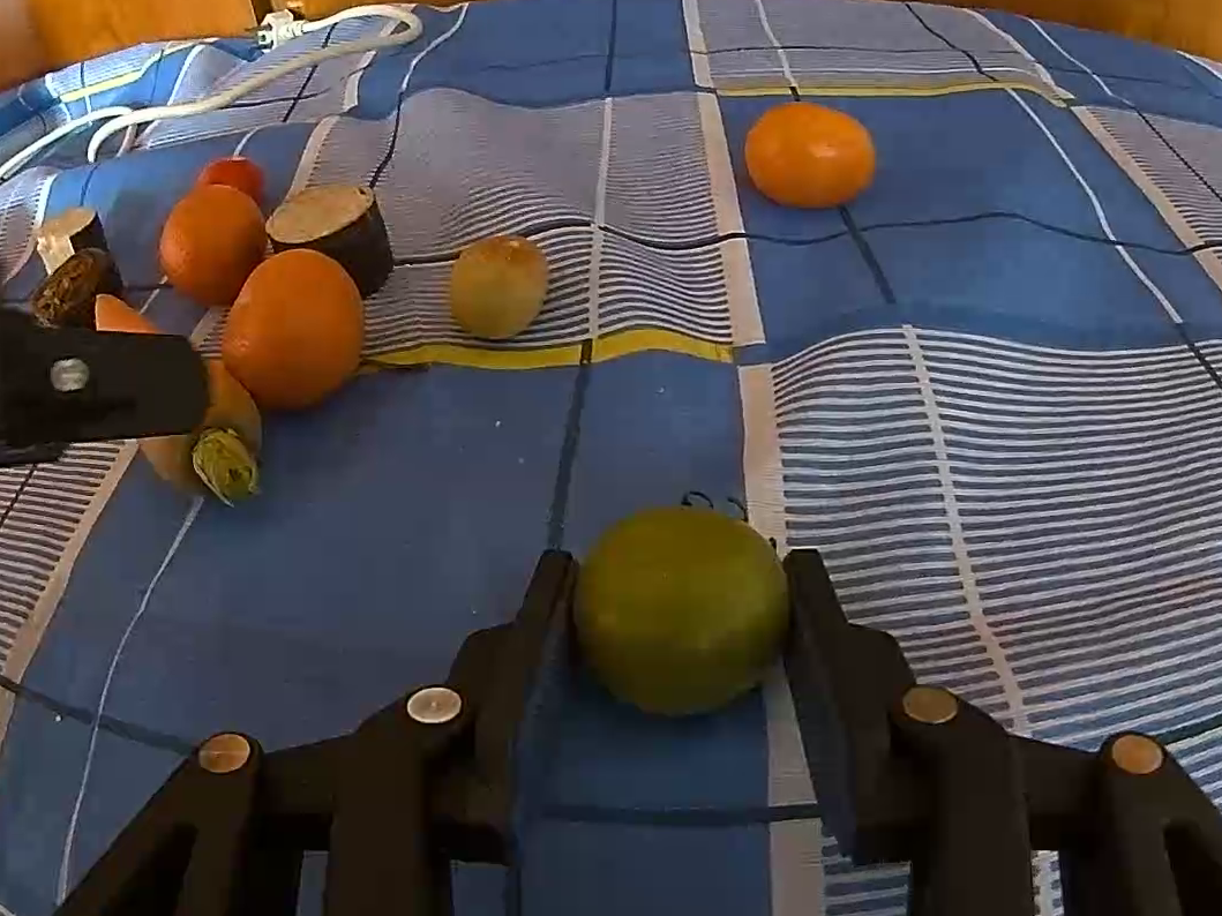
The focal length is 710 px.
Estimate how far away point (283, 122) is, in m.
0.287
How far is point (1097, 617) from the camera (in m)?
0.110
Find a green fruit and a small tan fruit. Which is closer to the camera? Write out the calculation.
Green fruit: pixel (680, 594), depth ≈ 9.7 cm
Small tan fruit: pixel (501, 277), depth ≈ 16.8 cm
Depths: 9.7 < 16.8
Closer to the camera: green fruit
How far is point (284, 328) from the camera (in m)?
0.146
